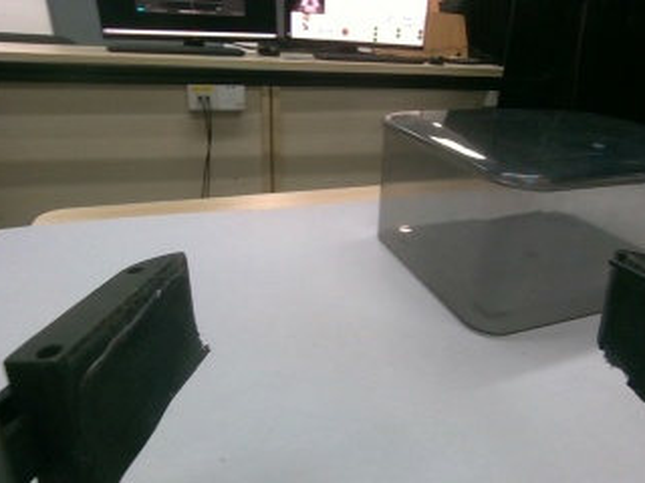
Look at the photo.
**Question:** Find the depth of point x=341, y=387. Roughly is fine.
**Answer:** ~0.2 m

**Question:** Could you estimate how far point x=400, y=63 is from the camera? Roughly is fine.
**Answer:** ~1.6 m

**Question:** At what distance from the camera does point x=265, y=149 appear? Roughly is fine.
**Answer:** ~1.5 m

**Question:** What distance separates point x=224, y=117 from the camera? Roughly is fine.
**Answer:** ~1.4 m

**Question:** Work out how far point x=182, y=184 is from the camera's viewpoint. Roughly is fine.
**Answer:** ~1.5 m

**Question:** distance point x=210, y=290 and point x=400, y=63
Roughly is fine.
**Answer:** ~1.5 m

